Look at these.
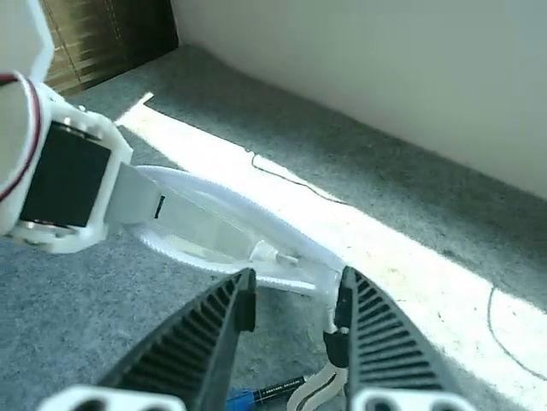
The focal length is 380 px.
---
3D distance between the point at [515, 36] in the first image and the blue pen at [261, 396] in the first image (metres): 0.393
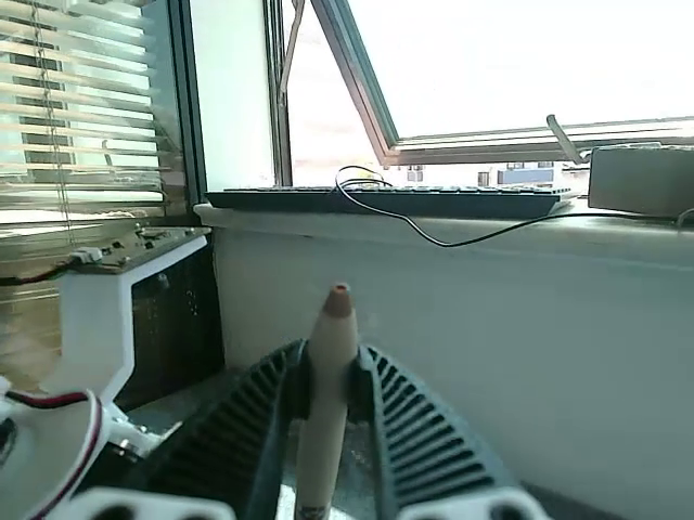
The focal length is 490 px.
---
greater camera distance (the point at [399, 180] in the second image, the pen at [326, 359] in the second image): point at [399, 180] in the second image
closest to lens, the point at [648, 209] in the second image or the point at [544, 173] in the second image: point at [648, 209] in the second image
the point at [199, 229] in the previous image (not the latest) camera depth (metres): 0.194
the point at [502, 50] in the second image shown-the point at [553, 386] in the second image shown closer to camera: point at [553, 386] in the second image shown
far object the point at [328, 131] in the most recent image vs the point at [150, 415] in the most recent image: point at [328, 131] in the most recent image
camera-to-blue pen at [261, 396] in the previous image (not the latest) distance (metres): 0.300
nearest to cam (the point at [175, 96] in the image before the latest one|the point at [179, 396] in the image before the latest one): point at [179, 396] in the image before the latest one
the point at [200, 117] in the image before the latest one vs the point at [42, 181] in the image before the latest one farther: point at [200, 117] in the image before the latest one
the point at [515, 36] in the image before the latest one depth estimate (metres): 0.363
